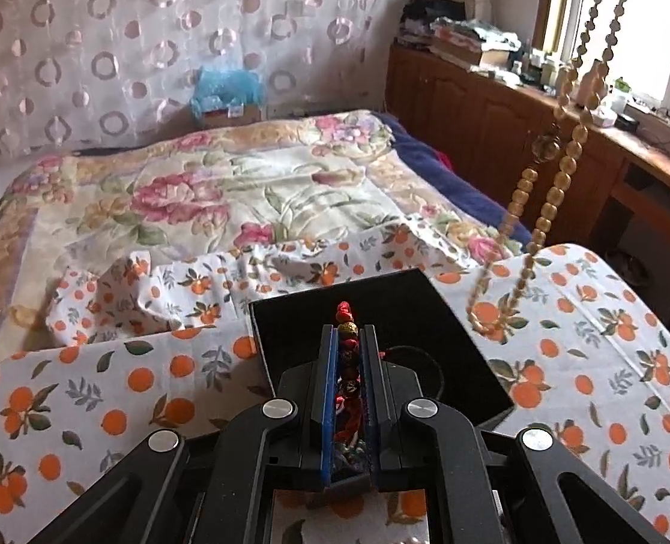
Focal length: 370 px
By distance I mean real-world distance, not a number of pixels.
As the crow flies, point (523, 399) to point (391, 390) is 9 in.
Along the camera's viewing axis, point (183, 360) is 10 in out.
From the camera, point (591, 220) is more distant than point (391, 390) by 41 in.
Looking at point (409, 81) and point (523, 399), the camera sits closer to point (523, 399).
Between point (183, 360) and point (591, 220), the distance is 55 in.
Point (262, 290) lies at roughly 27 in from the camera.
